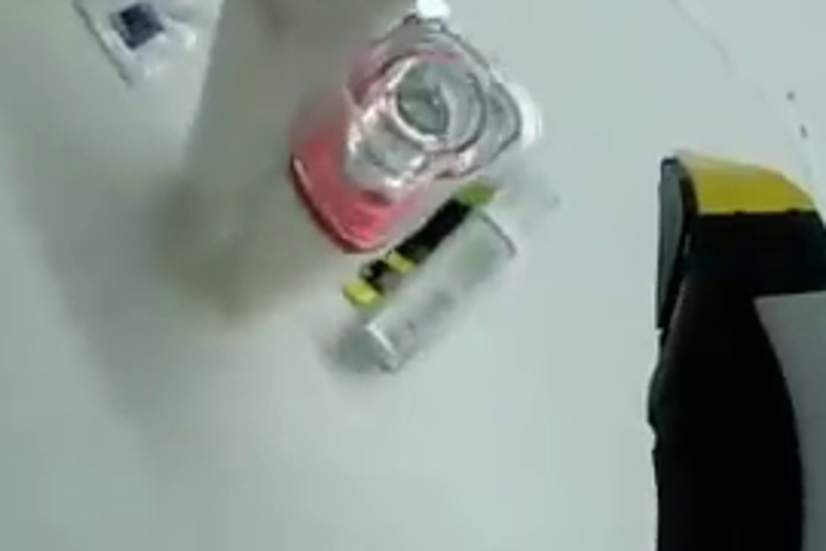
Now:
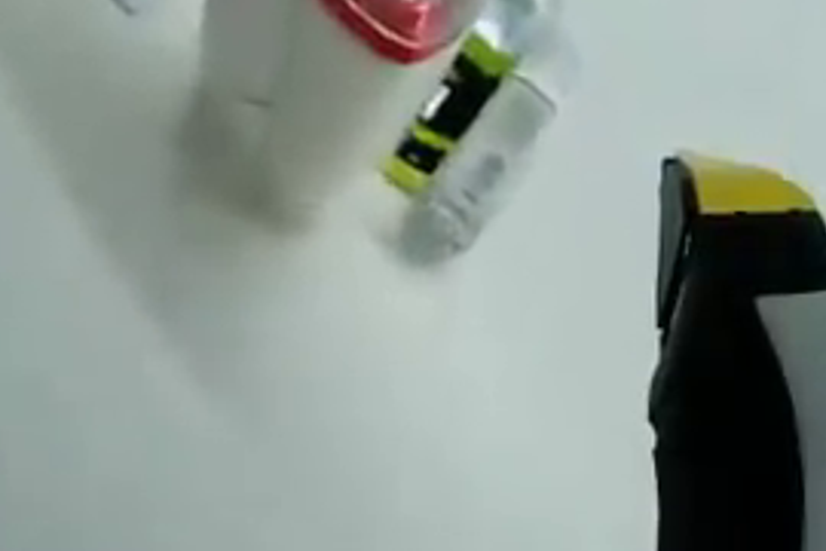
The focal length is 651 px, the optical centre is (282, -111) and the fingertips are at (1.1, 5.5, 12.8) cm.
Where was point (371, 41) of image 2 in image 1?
[327, 231]
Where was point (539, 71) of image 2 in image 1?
[509, 208]
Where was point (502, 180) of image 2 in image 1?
[448, 313]
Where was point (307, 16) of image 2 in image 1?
[276, 184]
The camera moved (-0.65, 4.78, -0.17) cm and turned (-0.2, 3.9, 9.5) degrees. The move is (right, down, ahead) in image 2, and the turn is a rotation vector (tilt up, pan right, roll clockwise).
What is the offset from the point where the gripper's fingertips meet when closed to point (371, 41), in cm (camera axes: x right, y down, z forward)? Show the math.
In image 1: (327, 231)
Lens distortion: too large to triangulate
Depth by eye ~ 15.4 cm
Right of the camera = (x - centre x) * depth / focal length = (371 - 282) * 15.4 / 651 = 2.1 cm
Down from the camera = (y - centre y) * depth / focal length = (41 - (-111)) * 15.4 / 651 = 3.6 cm
From the fingertips = (right, down, depth) - fingertips = (2.1, 3.6, 15.4) - (1.1, 5.5, 12.8) = (1.0, -1.9, 2.6) cm
Is that point where the fingertips would close? no
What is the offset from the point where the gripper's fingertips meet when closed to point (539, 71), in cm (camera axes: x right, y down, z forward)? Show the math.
In image 1: (509, 208)
Lens distortion: too large to triangulate
Depth by eye ~ 26.9 cm
Right of the camera ~ 11.6 cm
Down from the camera ~ 8.2 cm
From the fingertips = (right, down, depth) - fingertips = (11.6, 8.2, 26.9) - (1.1, 5.5, 12.8) = (10.5, 2.7, 14.1) cm
Is that point where the fingertips would close? no
